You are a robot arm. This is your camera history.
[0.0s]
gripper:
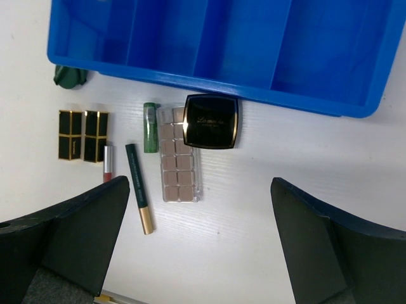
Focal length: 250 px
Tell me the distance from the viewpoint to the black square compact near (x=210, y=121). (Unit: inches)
11.9
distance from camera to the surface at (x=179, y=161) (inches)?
13.0
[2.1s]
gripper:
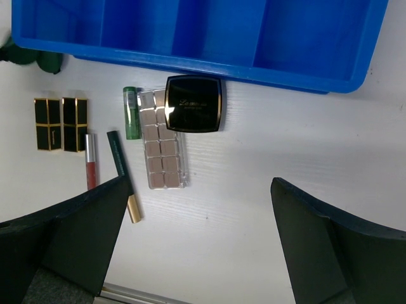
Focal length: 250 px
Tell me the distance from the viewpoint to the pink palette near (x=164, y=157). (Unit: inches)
12.7
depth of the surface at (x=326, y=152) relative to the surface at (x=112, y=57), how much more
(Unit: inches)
1.8
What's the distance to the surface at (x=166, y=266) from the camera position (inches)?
14.1
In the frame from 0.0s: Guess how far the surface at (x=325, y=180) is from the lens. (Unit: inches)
11.7
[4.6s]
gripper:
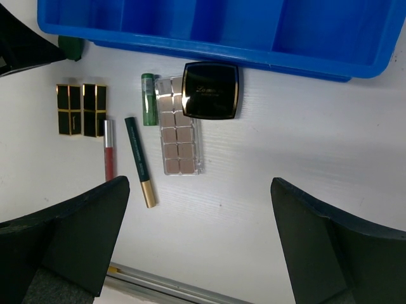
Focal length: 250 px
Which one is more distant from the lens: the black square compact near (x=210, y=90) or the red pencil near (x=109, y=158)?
red pencil
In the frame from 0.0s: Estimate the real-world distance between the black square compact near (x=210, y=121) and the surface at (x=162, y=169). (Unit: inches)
3.9
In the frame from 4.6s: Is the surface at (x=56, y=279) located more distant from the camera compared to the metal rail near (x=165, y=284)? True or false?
False
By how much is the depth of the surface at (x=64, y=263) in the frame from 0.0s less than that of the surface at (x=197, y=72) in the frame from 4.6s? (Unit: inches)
8.0
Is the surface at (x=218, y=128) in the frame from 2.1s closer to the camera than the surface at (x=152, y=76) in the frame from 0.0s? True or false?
False
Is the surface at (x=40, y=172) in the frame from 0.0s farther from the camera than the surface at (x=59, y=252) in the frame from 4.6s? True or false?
True
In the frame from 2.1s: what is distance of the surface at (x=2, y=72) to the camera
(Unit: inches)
14.6
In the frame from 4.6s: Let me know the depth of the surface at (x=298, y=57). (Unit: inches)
8.1
